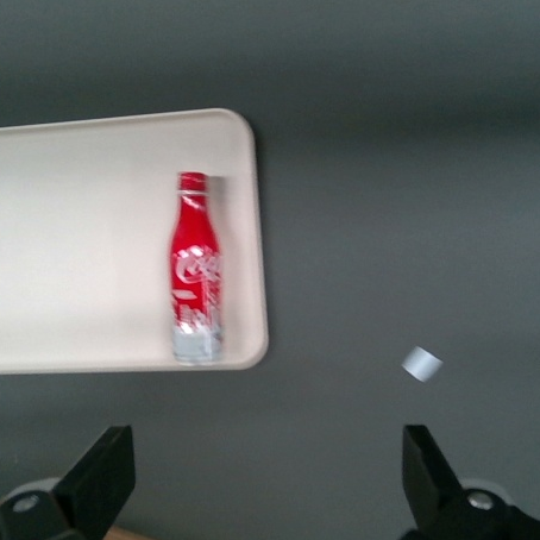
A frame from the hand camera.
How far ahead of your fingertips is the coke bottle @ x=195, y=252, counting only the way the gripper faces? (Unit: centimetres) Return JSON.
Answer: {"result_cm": 31.0}
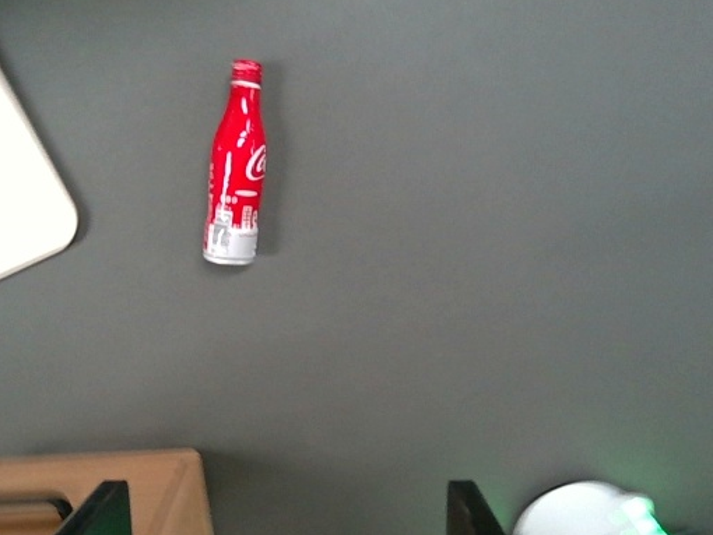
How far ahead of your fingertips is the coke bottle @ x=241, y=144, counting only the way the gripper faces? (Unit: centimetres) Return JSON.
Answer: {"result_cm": 34.9}
